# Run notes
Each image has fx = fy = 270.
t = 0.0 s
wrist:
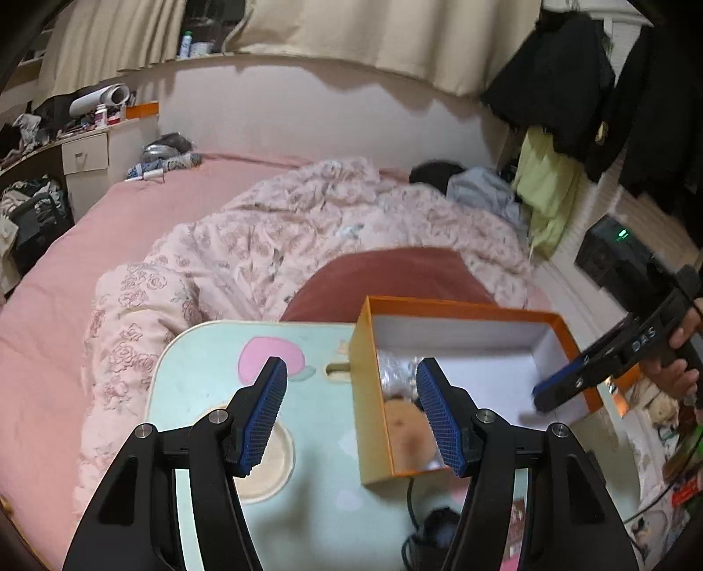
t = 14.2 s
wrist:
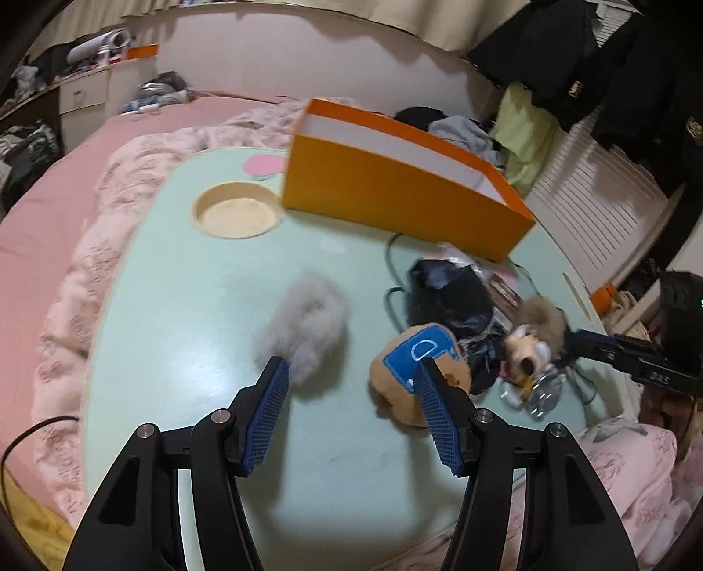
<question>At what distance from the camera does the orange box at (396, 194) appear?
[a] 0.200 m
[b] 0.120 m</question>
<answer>a</answer>
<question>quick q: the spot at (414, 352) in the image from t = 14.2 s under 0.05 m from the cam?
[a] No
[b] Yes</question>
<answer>a</answer>
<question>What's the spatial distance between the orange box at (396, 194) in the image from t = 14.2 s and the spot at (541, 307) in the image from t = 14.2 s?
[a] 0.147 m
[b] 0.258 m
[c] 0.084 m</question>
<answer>a</answer>
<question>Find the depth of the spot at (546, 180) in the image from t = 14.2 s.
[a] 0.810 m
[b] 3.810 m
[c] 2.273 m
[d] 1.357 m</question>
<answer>a</answer>
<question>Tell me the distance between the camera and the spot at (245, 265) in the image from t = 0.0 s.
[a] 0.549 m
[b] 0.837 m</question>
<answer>a</answer>
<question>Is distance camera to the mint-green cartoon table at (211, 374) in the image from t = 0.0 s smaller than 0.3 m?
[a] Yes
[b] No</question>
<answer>a</answer>
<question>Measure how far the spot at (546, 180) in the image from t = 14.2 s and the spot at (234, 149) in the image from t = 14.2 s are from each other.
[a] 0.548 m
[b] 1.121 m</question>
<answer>b</answer>
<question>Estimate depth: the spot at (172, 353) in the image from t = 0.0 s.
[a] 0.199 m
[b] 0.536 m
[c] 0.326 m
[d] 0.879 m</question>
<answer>a</answer>
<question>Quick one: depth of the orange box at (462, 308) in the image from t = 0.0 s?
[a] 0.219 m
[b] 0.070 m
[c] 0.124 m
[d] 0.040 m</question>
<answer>a</answer>
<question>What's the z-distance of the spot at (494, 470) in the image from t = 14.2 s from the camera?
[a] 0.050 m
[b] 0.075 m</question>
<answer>a</answer>
